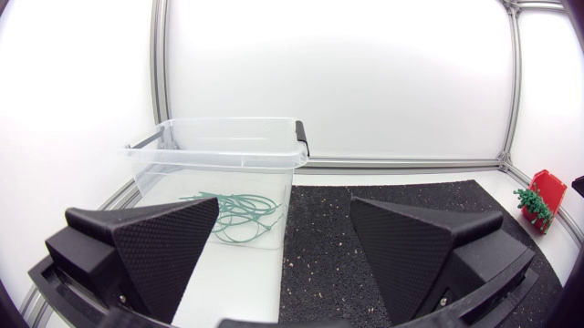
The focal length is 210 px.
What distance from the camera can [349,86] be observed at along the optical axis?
1.691 ft

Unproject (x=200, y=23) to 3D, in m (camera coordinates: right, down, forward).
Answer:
(-0.230, -0.348, 0.463)

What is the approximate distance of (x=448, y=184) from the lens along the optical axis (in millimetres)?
446

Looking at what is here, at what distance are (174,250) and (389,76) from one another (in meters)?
0.598

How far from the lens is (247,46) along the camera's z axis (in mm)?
488

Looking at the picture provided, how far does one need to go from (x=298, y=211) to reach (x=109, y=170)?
425mm

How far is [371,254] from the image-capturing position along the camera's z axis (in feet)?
0.263

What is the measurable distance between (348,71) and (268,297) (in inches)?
20.63

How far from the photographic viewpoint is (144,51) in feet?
1.389

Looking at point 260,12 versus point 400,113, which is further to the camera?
point 400,113

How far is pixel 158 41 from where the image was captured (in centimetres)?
43.7

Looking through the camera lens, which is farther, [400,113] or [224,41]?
[400,113]

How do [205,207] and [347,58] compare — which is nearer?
[205,207]

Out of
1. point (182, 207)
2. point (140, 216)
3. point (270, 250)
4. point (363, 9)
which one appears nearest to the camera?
point (140, 216)

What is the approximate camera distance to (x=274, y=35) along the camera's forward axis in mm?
476

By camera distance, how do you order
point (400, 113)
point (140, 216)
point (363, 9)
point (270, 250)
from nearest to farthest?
point (140, 216) → point (270, 250) → point (363, 9) → point (400, 113)

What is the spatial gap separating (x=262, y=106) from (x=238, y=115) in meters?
0.071

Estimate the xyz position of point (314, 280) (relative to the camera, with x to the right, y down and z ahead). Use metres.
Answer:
(0.042, 0.177, 0.236)

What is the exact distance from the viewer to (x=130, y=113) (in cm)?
41.0

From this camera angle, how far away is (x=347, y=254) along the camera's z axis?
277 millimetres

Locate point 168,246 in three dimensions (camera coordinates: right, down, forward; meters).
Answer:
(-0.041, 0.035, 0.060)

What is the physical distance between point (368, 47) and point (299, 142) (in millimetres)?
398

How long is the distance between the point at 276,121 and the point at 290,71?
0.195 metres
